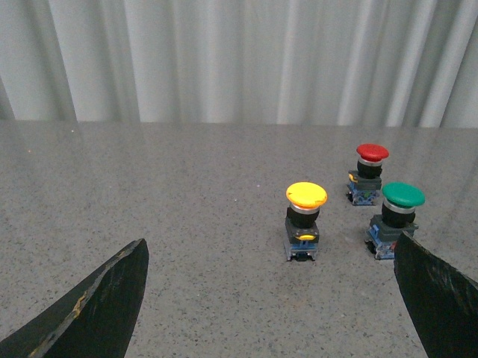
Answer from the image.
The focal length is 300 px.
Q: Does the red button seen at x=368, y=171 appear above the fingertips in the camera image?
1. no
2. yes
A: 2
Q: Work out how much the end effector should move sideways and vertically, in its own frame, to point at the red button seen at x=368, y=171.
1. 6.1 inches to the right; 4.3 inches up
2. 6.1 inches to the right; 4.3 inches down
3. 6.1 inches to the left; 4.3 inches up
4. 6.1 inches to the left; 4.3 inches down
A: 2
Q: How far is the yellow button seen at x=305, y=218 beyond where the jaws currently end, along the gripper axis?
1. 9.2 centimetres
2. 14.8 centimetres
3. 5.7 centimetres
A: 2
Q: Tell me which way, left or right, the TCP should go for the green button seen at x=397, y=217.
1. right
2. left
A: 1
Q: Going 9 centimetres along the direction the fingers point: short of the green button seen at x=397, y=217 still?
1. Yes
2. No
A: 1
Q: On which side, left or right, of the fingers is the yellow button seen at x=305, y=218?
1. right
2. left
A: 1
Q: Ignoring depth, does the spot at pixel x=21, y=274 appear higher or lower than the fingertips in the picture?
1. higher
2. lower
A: 2
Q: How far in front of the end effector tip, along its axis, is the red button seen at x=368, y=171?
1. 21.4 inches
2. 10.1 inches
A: 2
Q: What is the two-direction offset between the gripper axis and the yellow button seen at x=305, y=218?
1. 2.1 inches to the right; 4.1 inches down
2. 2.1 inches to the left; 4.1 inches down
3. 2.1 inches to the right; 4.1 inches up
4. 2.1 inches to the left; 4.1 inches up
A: 1
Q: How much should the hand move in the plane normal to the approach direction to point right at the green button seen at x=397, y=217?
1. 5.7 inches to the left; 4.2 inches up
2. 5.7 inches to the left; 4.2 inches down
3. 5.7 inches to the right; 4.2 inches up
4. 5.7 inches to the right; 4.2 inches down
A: 4
